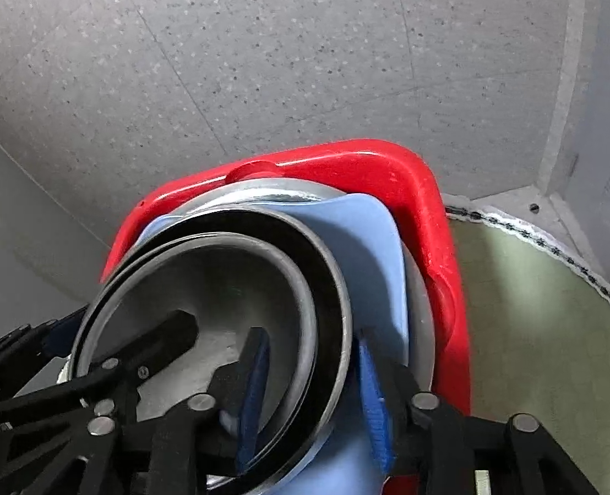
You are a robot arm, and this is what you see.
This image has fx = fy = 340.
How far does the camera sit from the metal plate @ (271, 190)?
Looks like 18.7 cm.
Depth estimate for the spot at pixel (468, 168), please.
The camera is 106.1 cm from the spot at pixel (468, 168).
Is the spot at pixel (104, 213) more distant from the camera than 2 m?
no
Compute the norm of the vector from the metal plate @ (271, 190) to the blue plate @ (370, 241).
Straight line: 7.0 cm.
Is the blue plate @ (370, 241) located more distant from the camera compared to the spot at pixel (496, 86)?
no
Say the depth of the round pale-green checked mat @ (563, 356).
That's 15.3 cm.
